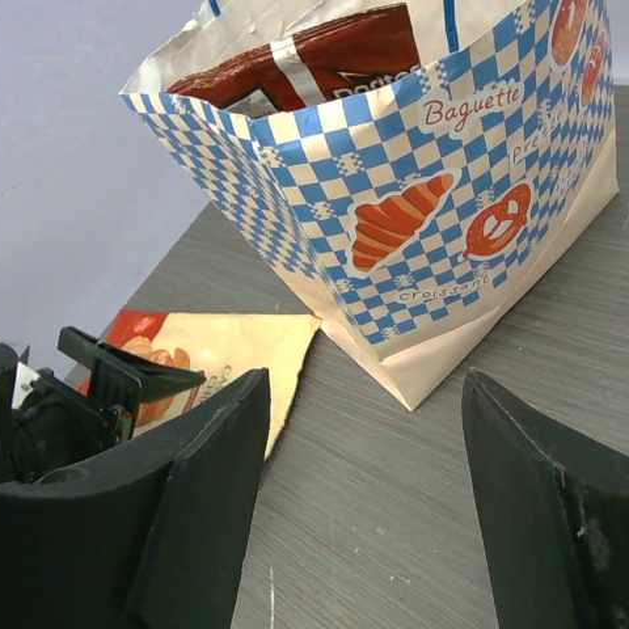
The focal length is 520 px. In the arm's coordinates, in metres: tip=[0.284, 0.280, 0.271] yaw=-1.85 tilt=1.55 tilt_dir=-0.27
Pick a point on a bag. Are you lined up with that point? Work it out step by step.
Bag: at (412, 202)
Spot straight below the gripper: (520, 571)
Gap right in the image ≈ 0.005 m, after correcting for the viewing angle (in raw pixels, the point is left of the landing spot)
Gap up in the image ≈ 0.132 m
Image right, in the arm's axes = (cos(yaw), sin(yaw)) = (cos(-1.85), sin(-1.85)) = (-0.276, -0.961)
Image up, in the arm's axes = (-sin(yaw), cos(yaw)) = (0.961, -0.276)
Move = gap right × image right + gap up × image up = 0.005 × (-0.276, -0.961) + 0.132 × (0.961, -0.276) = (0.125, -0.041) m
Target = tip + move = (0.284, 0.280) + (0.125, -0.041) = (0.409, 0.239) m
Distance to move = √(0.125² + (-0.041)²) = 0.132 m
Lined up (within 0.02 m)? 0.132 ≥ 0.02, so no
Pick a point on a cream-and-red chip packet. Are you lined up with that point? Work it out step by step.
Cream-and-red chip packet: at (216, 346)
Spot straight below the gripper: (520, 571)
Gap right in the image ≈ -0.270 m
Gap up in the image ≈ 0.238 m
Image right, in the arm's axes = (cos(yaw), sin(yaw)) = (cos(-1.85), sin(-1.85)) = (-0.276, -0.961)
Image up, in the arm's axes = (-sin(yaw), cos(yaw)) = (0.961, -0.276)
Move = gap right × image right + gap up × image up = -0.270 × (-0.276, -0.961) + 0.238 × (0.961, -0.276) = (0.303, 0.194) m
Target = tip + move = (0.284, 0.280) + (0.303, 0.194) = (0.587, 0.474) m
Distance to move = √(0.303² + 0.194²) = 0.360 m
Lined up (within 0.02 m)? 0.360 ≥ 0.02, so no
